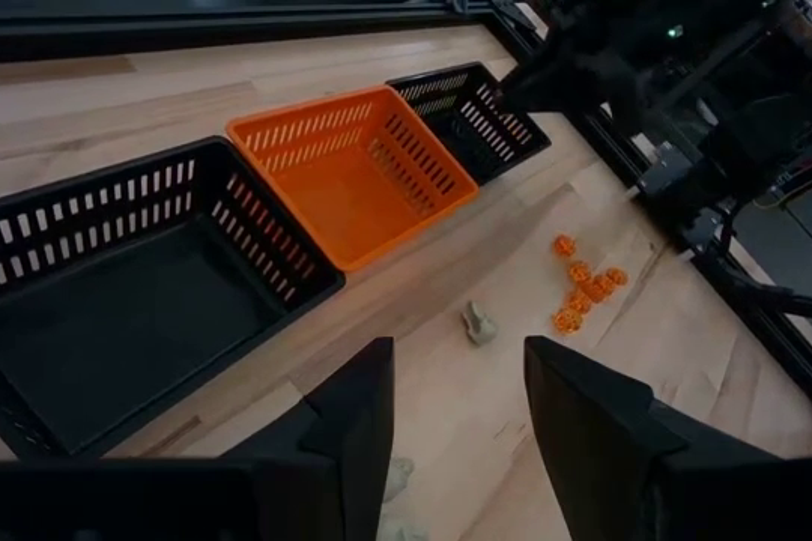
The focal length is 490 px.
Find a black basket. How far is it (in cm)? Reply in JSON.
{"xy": [127, 272], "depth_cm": 26.5}
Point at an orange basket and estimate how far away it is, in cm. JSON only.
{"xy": [345, 151], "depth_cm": 39.3}
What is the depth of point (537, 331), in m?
0.416
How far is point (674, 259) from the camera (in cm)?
61.7
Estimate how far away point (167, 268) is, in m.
0.277
